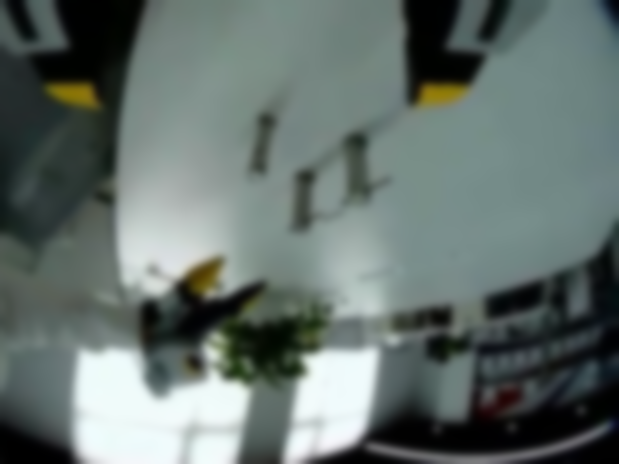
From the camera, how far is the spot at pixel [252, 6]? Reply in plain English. Roughly 5 inches.
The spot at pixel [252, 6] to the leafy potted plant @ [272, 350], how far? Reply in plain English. Approximately 36 inches.
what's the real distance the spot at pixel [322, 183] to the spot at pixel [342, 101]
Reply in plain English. Best guess: 5 inches.
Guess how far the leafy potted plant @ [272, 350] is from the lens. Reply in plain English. Around 33 inches.
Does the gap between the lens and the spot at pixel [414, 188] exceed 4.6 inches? Yes.
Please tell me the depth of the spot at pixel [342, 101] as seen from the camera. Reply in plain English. I'd say 8 inches.
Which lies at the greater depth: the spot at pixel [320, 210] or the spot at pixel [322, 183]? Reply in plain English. The spot at pixel [320, 210] lies farther out.
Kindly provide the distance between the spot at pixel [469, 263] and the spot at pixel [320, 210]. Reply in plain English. Estimated: 16 inches.
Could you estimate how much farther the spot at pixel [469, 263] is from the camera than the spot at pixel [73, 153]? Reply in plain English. 12 inches more distance.
